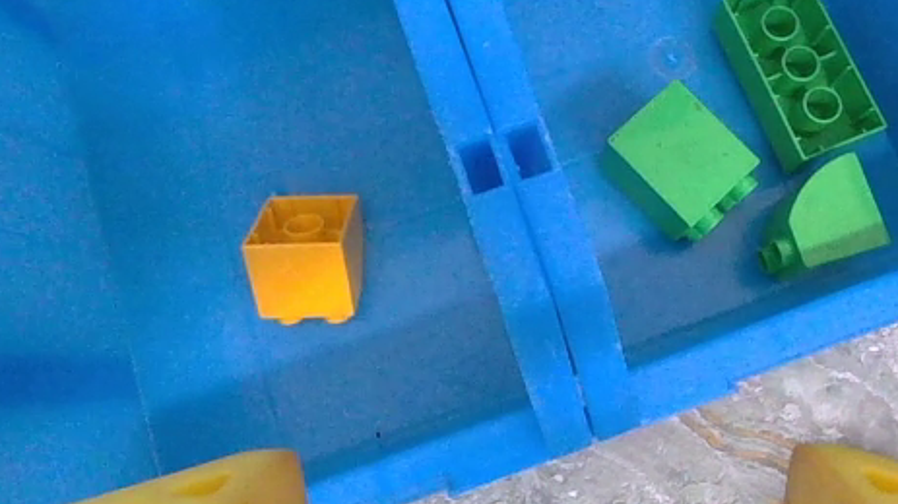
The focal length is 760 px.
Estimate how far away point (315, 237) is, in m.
0.248
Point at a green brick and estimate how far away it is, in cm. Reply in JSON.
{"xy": [796, 68], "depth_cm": 26.9}
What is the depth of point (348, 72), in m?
0.284
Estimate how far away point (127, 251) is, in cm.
27.0
